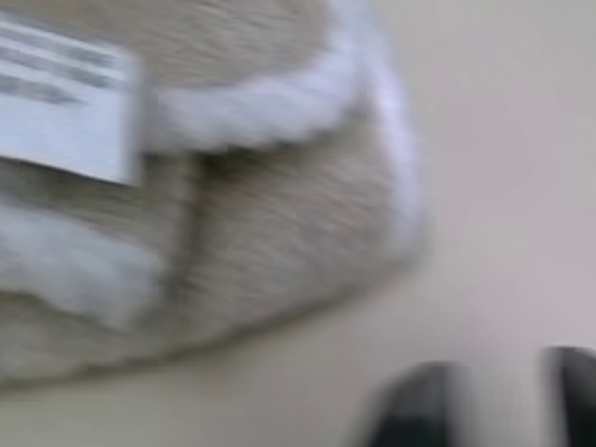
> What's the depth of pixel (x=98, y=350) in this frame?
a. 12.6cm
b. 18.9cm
a. 12.6cm
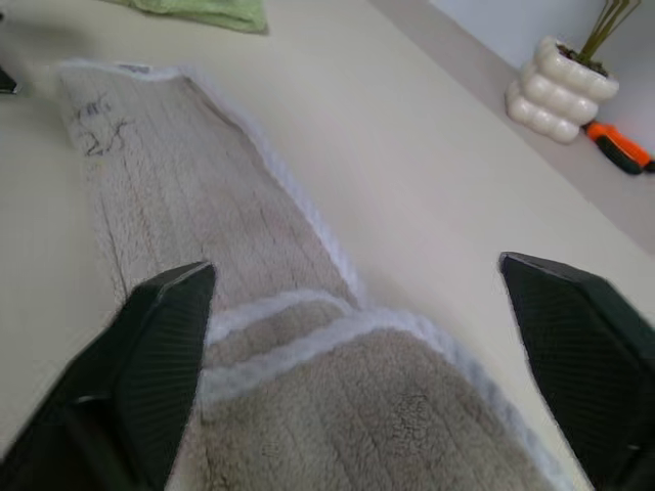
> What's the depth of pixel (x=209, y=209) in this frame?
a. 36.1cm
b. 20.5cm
b. 20.5cm
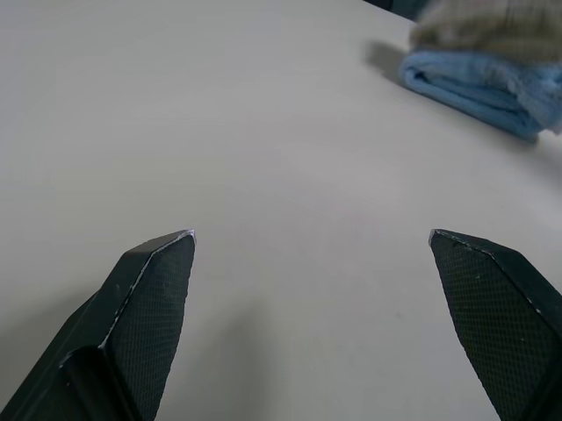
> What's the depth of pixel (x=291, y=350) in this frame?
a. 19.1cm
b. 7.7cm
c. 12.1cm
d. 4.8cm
c. 12.1cm
